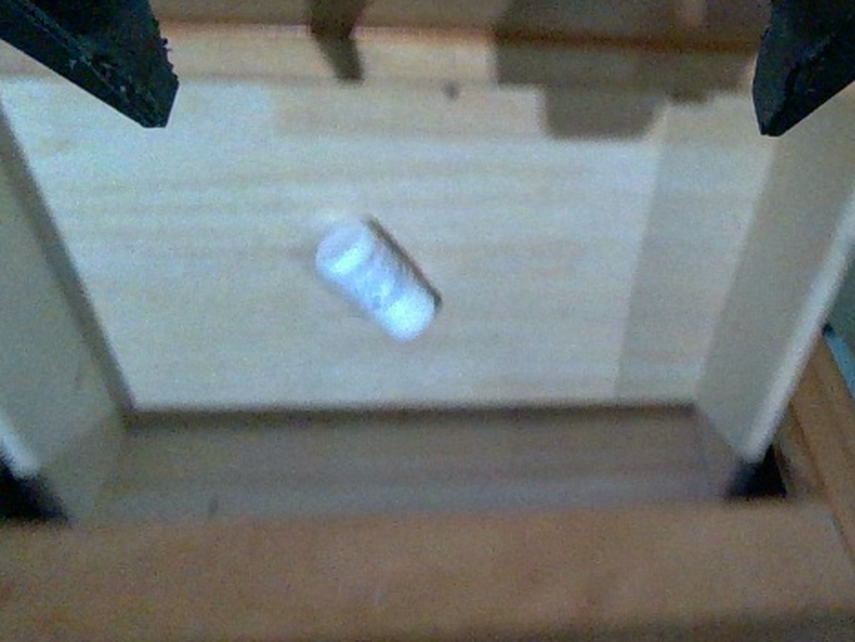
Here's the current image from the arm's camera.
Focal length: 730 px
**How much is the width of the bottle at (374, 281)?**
34 millimeters

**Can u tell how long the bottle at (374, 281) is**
68 millimeters

